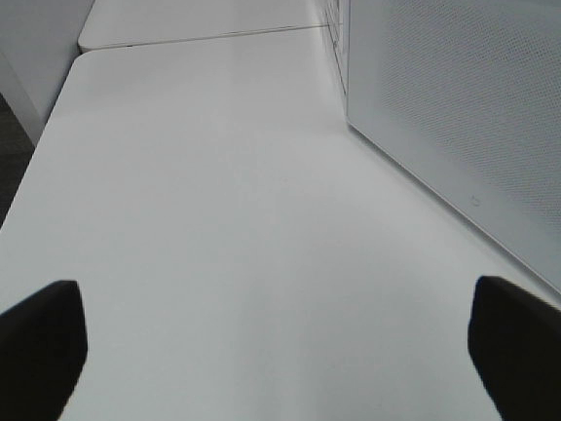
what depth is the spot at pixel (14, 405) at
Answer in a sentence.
I'd estimate 9.2 centimeters.
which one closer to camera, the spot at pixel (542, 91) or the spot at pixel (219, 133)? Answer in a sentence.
The spot at pixel (542, 91) is nearer.
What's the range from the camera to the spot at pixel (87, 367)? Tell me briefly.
38.5 centimeters or so.
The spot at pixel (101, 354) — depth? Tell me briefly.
39.1 centimeters.
